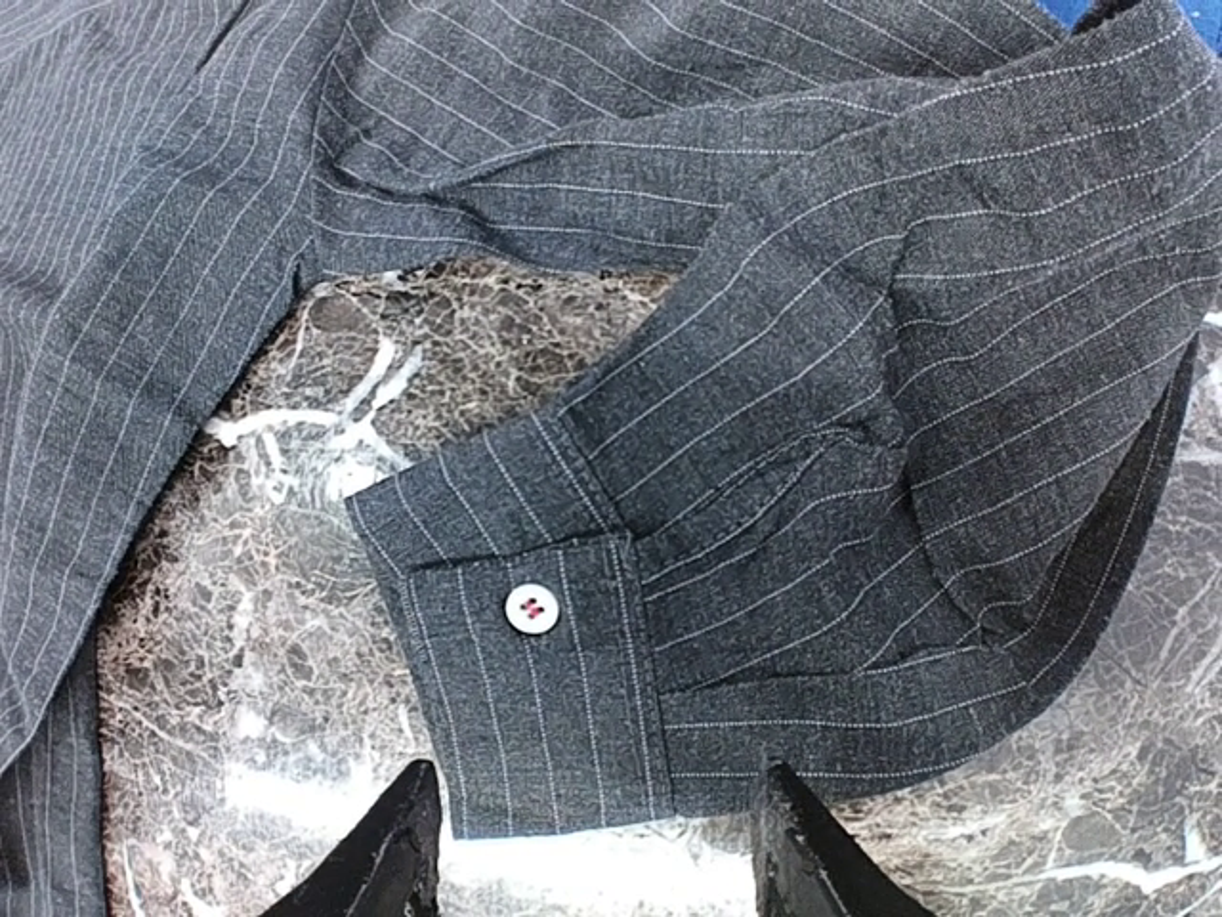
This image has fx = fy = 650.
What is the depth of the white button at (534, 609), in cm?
14.2
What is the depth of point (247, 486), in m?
0.166
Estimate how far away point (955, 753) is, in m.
0.113
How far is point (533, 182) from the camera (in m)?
0.150
